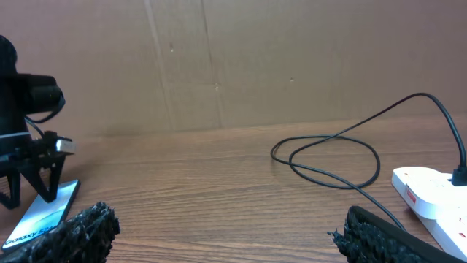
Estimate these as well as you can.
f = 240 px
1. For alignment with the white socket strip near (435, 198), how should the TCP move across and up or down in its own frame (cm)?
Right: 22.7cm and down: 10.7cm.
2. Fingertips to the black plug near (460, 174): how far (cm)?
31.4cm.
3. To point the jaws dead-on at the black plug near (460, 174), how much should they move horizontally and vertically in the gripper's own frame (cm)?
Right: 26.0cm and down: 8.6cm.
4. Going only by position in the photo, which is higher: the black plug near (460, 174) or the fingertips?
The black plug near (460, 174).
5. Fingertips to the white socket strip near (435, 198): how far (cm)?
28.6cm.
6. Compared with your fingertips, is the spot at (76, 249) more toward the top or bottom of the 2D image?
Bottom.
